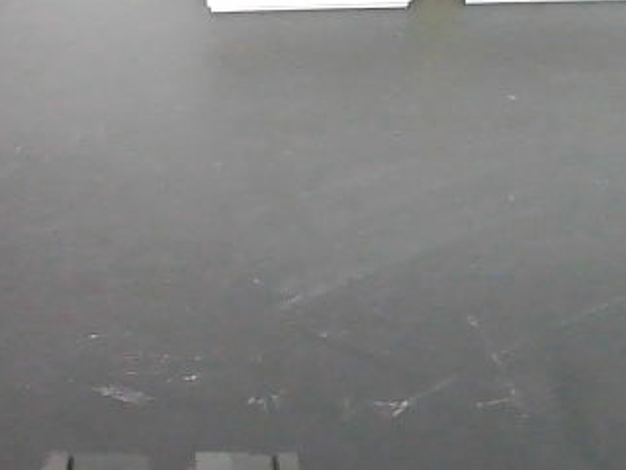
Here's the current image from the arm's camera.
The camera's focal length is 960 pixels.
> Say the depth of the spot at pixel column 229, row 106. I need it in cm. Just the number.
49.5
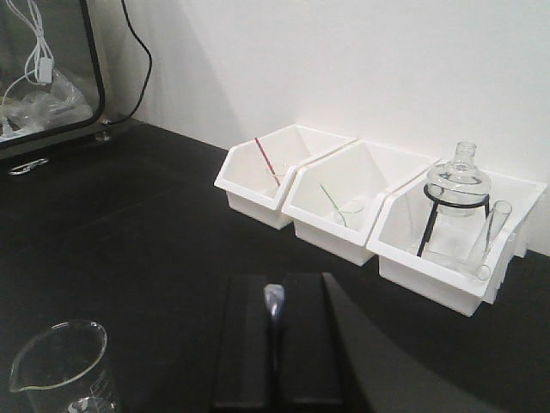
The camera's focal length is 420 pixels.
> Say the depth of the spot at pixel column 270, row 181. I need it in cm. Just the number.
81.3
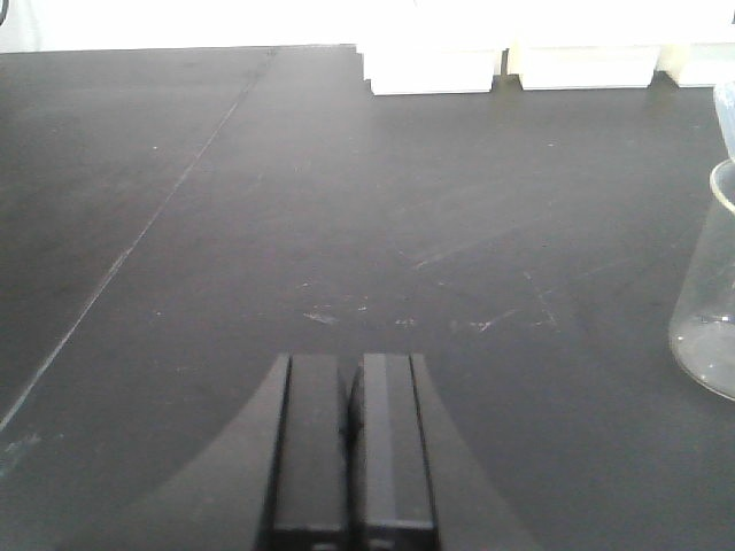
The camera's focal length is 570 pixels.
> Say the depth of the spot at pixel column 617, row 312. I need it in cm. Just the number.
30.9
